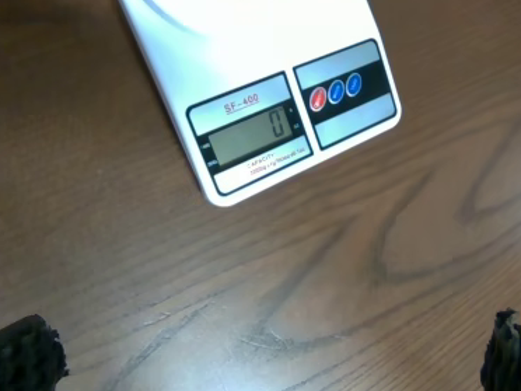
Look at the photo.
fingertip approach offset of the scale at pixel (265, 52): 210 mm
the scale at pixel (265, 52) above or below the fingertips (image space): above
